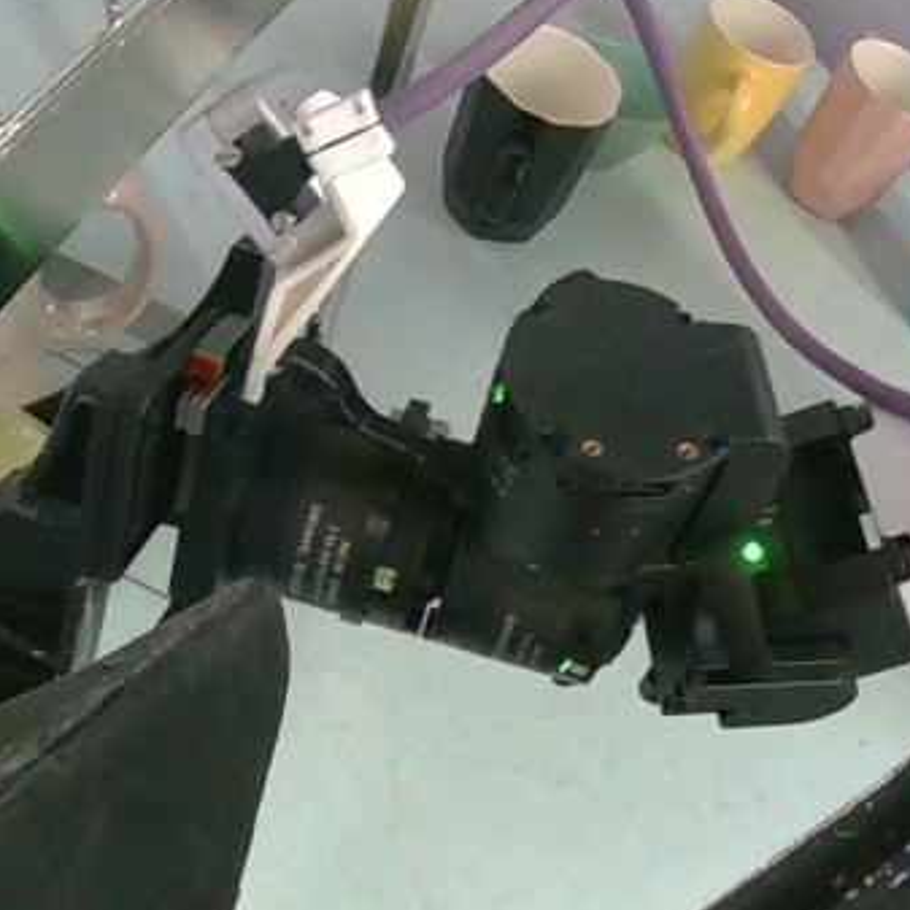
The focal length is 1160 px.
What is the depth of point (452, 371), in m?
0.64
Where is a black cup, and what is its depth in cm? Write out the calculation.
Pixel: (538, 106)
Edges: (470, 234), (575, 36)
Size in the image = sqrt((575 - 470)**2 + (234 - 36)**2) = 224 px
Actual size ~ 12.8 cm
Distance = focal length * actual size / size in the image = 1160 * 12.8 / 224 = 66.3 cm
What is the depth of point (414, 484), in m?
0.30
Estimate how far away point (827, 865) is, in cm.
57.1
